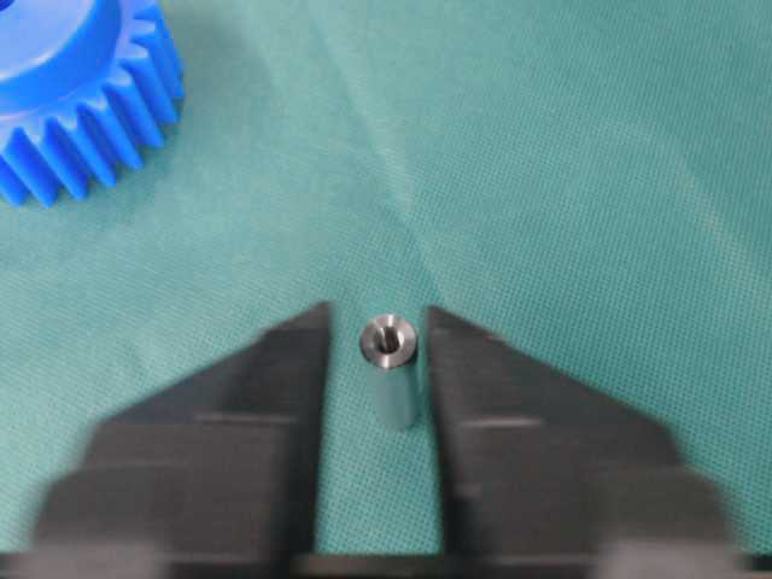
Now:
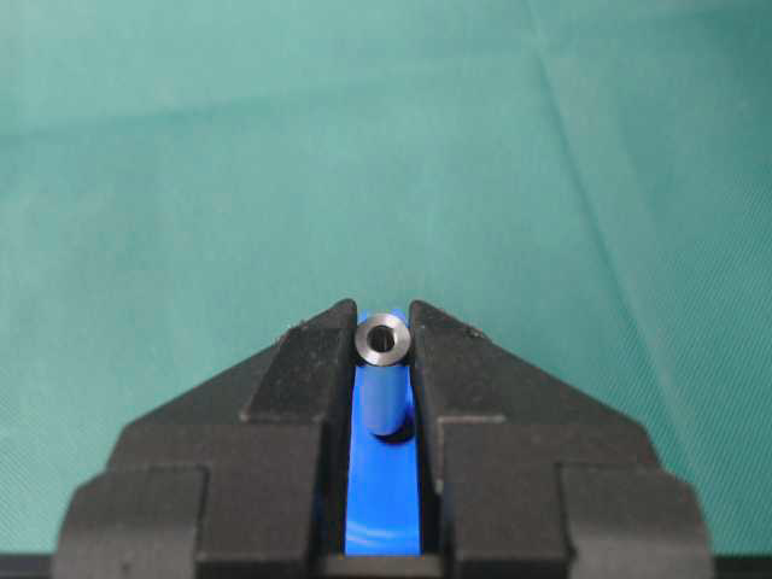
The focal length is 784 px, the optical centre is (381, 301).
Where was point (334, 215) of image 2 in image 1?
out of view
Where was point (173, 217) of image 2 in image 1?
out of view
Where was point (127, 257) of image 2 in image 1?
out of view
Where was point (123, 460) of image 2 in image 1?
on the gripper
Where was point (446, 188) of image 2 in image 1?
out of view
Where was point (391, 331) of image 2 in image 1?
moved
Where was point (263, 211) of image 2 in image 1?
out of view
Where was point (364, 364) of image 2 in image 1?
moved
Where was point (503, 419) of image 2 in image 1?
on the gripper
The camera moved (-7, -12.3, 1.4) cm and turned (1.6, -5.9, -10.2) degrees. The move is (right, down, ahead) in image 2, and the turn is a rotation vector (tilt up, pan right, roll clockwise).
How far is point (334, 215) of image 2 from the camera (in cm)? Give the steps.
Match in image 1: out of view, so can't triangulate
Estimated depth ≈ 28.9 cm
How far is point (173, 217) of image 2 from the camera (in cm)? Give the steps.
Match in image 1: out of view, so can't triangulate
Estimated depth ≈ 29.2 cm
